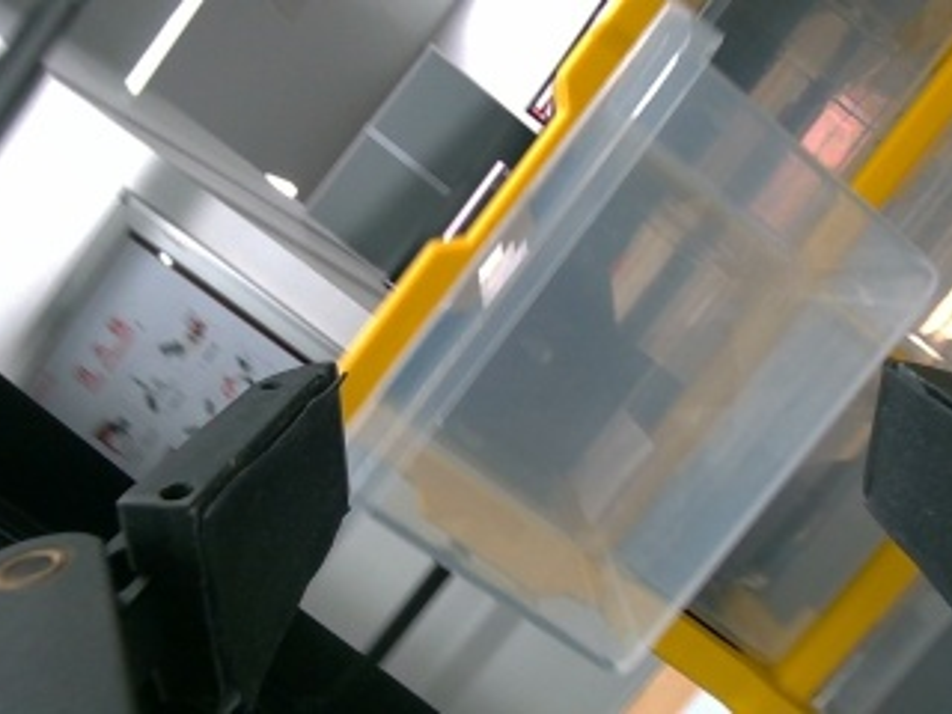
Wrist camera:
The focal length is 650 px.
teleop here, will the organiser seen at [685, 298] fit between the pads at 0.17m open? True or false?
true

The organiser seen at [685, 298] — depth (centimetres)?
The depth is 14cm.

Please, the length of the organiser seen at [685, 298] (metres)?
I make the organiser seen at [685, 298] about 0.11m.

